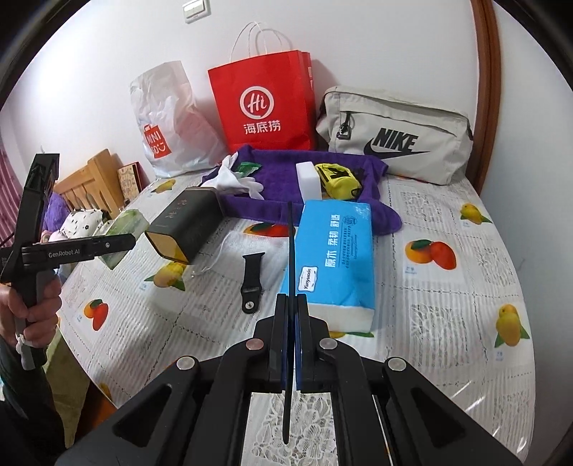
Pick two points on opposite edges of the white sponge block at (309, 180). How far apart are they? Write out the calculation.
Physical size ≈ 3.4 cm
Endpoints: (298, 183), (319, 179)
Size in the image = √((319 − 298)² + (183 − 179)²) = 21 px
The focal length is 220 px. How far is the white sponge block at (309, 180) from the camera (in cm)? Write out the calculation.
Distance from the camera = focal length × physical size / size in the image = 220 × 3.4 / 21 = 35.6 cm
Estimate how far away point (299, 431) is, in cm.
14.5
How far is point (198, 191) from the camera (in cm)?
34.4
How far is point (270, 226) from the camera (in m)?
0.351
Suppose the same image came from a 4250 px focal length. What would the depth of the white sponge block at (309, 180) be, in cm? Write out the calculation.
Distance from the camera = focal length × physical size / size in the image = 4250 × 3.4 / 21 = 688.1 cm
